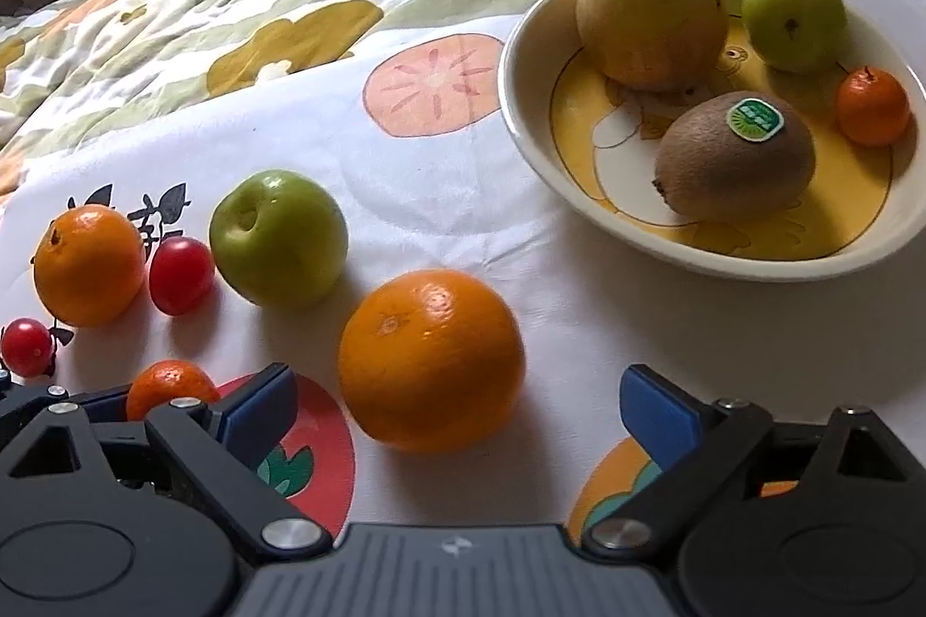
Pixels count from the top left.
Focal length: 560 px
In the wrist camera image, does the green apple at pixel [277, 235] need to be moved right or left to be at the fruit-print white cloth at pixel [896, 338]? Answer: right
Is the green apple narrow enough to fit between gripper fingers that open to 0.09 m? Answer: Yes.
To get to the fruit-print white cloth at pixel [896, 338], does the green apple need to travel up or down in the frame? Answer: down
